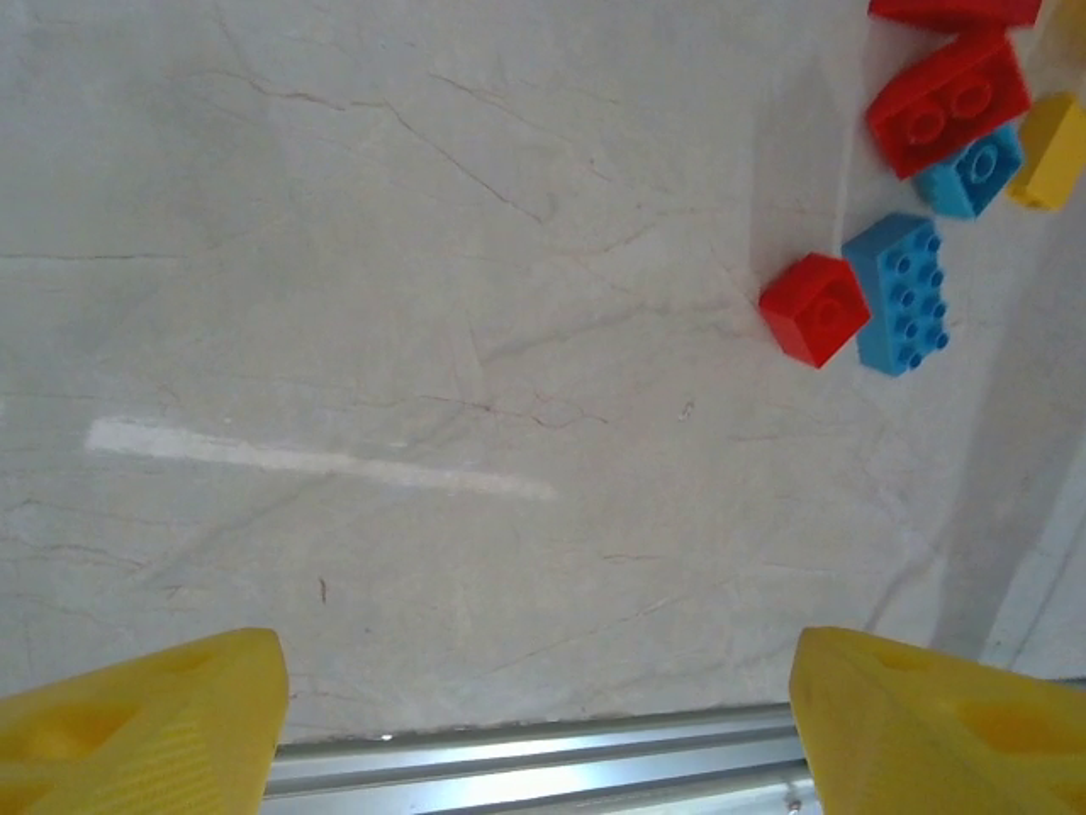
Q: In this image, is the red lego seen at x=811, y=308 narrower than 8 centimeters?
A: yes
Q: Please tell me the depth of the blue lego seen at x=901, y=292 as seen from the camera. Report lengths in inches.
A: The blue lego seen at x=901, y=292 appears at a camera distance of 10.7 inches.
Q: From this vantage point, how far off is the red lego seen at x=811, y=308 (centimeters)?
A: From the viewpoint of this photo, the red lego seen at x=811, y=308 is 25.7 centimeters away.
